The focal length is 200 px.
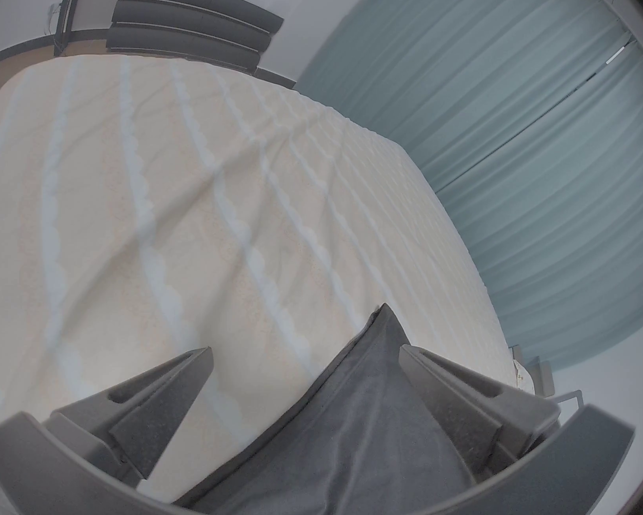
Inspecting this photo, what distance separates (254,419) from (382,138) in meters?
1.032

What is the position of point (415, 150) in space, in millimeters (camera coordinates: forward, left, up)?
(1227, -646, 717)

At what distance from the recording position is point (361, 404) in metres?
0.168

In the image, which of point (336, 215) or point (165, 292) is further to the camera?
point (336, 215)

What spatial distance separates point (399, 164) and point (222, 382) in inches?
34.90

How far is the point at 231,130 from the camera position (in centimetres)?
22.3

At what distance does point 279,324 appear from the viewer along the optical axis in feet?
0.533

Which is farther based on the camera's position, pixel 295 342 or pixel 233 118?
pixel 233 118

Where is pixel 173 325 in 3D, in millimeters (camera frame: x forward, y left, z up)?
(110, 96, -45)

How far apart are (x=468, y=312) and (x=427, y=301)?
0.306 m

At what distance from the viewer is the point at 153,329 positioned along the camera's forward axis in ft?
0.333

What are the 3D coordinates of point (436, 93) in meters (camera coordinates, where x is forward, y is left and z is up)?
(1.012, -0.776, 1.061)

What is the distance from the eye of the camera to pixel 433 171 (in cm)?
119.9

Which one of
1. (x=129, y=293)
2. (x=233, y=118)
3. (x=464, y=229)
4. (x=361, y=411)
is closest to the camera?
(x=129, y=293)

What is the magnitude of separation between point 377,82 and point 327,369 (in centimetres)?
181.1

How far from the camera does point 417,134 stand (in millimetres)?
1187

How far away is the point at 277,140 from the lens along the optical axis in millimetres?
272

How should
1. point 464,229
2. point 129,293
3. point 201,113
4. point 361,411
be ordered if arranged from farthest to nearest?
point 464,229, point 201,113, point 361,411, point 129,293

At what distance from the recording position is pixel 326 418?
0.471 feet

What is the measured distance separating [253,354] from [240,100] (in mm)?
360

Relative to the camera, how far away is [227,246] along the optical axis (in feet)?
0.521

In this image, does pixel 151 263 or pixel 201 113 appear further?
pixel 201 113

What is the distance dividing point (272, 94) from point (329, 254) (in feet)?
1.186
